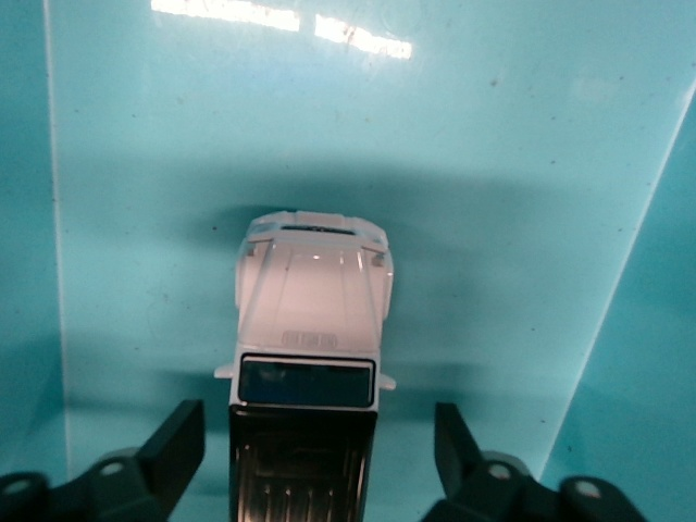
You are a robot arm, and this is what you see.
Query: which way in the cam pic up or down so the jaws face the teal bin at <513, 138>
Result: up
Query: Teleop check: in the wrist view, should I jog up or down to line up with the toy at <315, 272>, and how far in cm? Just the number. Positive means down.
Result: -6.1
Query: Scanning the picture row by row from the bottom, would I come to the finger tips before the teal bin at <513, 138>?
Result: yes
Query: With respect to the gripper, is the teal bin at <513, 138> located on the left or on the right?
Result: right
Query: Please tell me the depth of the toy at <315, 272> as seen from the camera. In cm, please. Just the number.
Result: 12.4
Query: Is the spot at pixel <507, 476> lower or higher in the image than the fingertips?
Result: lower
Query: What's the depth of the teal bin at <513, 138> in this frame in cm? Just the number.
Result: 15.0
